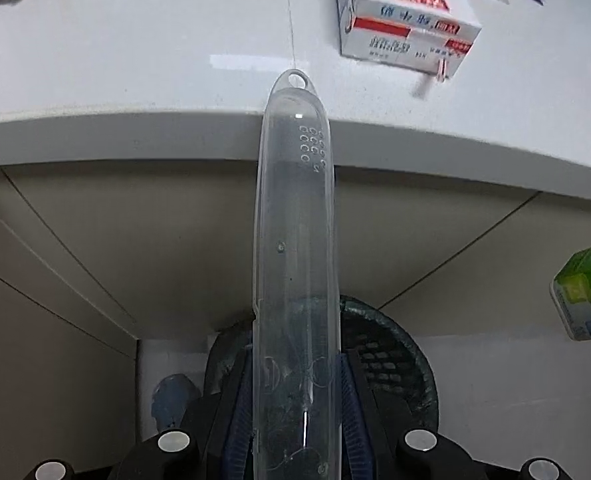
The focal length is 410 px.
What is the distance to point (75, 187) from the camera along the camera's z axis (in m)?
0.251

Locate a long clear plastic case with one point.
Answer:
(294,298)

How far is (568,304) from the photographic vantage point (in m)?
0.178

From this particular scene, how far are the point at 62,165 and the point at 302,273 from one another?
0.191m

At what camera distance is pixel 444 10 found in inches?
6.64

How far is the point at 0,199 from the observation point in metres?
0.250

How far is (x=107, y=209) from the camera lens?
284 millimetres

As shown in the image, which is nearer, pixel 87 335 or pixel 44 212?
pixel 44 212

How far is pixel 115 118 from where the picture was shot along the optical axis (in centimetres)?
17.0

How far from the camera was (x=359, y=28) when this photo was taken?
0.180 m

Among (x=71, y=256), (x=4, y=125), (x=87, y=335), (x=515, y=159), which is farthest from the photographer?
(x=87, y=335)

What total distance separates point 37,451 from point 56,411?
7.0 centimetres

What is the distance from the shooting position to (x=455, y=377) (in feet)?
3.291

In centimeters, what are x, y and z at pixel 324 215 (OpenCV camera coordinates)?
(0.9, -0.8, 13.1)

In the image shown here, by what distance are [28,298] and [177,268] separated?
161 mm

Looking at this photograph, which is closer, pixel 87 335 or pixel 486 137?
pixel 486 137

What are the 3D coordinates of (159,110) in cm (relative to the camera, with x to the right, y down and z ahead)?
(-6.0, -5.8, 17.0)

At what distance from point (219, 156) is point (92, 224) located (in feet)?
0.539
